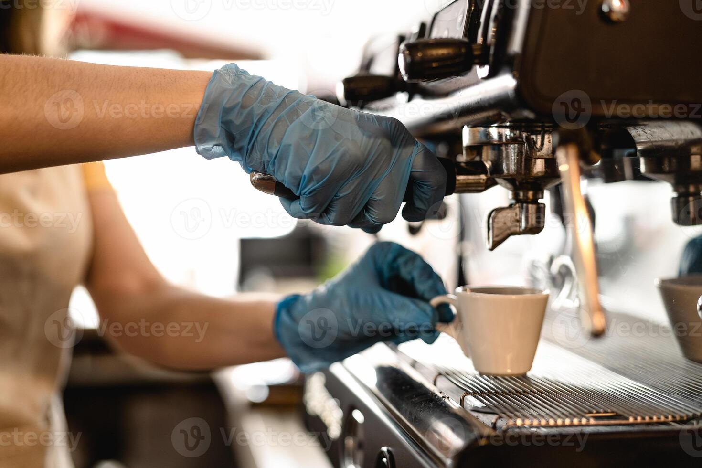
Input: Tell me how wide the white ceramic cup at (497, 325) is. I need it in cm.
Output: 6.6 cm.
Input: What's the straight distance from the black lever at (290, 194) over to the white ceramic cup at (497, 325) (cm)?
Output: 17.9 cm.
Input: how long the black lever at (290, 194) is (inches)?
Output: 5.4 in.
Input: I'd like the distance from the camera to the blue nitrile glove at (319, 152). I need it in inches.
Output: 25.7 in.
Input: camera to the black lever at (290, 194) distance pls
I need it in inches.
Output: 27.2 in.
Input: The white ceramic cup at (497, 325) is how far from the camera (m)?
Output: 0.726 m.
